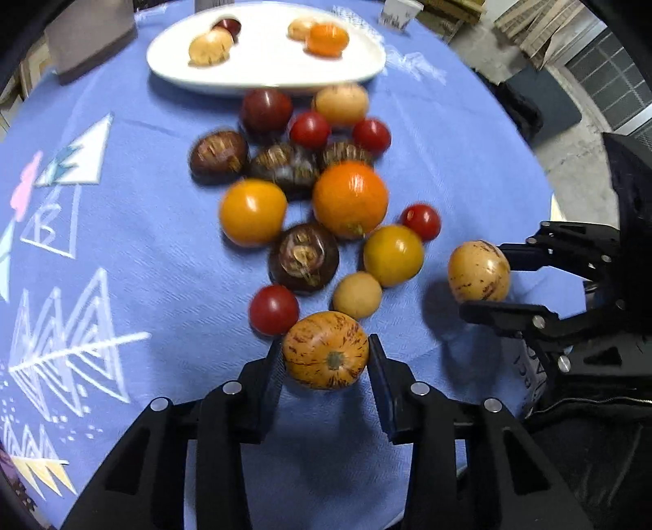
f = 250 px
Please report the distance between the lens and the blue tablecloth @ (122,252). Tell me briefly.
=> 12 cm.
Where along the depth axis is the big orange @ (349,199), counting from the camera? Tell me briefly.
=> 13 cm from the camera.
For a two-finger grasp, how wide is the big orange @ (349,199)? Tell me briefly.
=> 4 cm
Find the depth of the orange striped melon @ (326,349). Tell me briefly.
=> Roughly 10 cm from the viewpoint.
